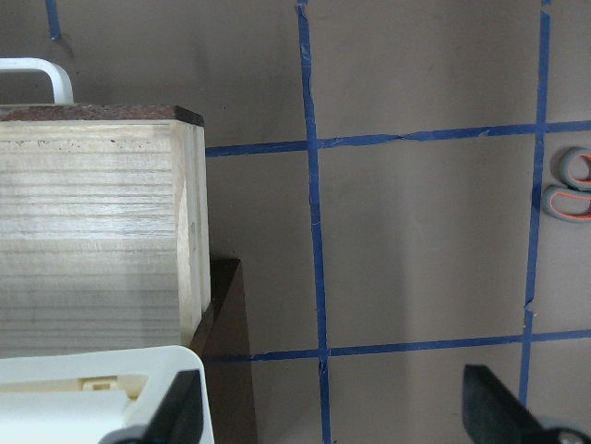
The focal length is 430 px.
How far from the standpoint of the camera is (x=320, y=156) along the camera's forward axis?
1.475 feet

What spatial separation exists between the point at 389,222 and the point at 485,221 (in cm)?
10.5

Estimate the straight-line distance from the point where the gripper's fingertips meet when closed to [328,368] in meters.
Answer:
0.365

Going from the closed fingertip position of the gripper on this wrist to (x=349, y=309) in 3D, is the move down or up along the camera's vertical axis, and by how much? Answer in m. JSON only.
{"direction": "down", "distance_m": 0.042}

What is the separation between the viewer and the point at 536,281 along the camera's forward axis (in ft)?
1.592

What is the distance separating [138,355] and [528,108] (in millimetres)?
429

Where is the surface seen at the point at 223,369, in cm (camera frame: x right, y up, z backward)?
(-5.9, -11.7, -34.2)

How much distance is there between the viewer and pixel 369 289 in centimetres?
48.4

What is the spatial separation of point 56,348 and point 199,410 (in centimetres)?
27.5

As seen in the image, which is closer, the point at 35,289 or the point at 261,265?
the point at 35,289

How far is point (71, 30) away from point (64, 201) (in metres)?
0.194

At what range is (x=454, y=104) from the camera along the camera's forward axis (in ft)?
1.442

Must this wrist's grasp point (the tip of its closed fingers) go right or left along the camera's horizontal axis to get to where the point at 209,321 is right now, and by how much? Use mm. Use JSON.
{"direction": "left", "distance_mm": 78}

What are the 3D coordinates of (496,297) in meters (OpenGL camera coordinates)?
(0.226, -0.086, -0.489)

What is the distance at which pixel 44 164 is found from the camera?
330mm

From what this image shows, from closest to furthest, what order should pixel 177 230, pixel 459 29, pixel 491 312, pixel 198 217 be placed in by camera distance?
pixel 177 230 → pixel 198 217 → pixel 459 29 → pixel 491 312

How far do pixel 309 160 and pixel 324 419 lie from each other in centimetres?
31.3

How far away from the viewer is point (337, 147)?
1.469 ft

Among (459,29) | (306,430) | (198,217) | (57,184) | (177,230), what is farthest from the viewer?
(306,430)

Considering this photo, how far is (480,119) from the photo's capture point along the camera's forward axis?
17.45 inches

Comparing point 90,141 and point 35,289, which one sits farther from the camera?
point 35,289

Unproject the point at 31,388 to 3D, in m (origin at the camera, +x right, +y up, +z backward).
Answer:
(-0.145, -0.090, -0.233)

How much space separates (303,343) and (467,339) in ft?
0.628

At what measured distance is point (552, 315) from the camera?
495 millimetres

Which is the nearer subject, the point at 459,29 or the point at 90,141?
the point at 90,141

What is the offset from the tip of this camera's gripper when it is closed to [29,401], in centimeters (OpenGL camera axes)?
(-15.0, -3.5, -6.0)

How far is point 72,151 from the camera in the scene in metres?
0.328
